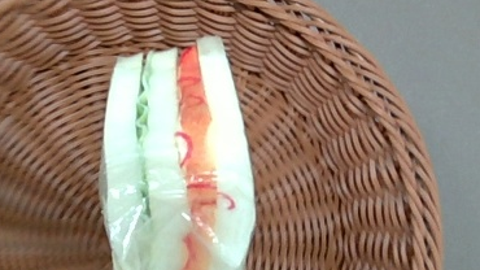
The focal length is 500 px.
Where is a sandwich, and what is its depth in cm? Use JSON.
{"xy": [180, 181], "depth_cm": 15.1}
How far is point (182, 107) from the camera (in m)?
0.16
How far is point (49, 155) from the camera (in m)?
0.28
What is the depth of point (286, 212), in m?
0.28
